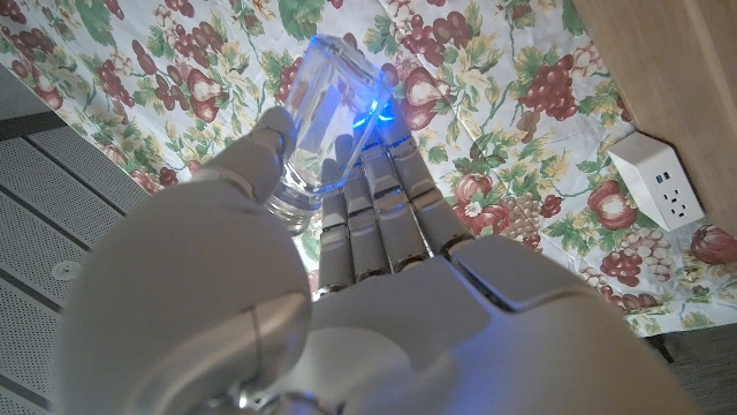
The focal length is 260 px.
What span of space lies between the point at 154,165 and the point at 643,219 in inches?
40.09

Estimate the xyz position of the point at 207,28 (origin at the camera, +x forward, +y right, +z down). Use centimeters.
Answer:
(45.6, -27.5, -30.2)

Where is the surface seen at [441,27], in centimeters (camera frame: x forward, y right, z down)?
(39.2, 12.0, -26.1)

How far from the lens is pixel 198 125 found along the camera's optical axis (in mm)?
544

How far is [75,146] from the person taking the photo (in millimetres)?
1187

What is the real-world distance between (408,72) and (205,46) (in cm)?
37.2

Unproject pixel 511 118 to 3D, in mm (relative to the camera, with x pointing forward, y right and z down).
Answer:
(433, 250, -147)

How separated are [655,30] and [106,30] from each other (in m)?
0.851

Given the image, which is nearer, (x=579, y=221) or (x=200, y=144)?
(x=579, y=221)

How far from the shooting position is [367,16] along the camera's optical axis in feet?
1.319

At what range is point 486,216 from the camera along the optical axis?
1.693 ft

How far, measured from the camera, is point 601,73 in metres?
0.393

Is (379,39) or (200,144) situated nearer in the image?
(379,39)

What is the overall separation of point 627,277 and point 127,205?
1745mm

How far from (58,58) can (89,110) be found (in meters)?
0.106

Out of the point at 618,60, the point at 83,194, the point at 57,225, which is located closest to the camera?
the point at 618,60

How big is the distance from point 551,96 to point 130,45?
2.532 feet

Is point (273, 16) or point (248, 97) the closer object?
point (273, 16)

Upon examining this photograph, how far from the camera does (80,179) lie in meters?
1.140

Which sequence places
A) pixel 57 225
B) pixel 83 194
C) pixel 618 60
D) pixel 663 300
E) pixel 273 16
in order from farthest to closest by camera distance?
pixel 83 194 > pixel 57 225 > pixel 663 300 > pixel 273 16 > pixel 618 60

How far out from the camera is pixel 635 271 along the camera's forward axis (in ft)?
1.574

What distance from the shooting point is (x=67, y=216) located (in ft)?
3.480

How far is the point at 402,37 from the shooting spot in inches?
15.96
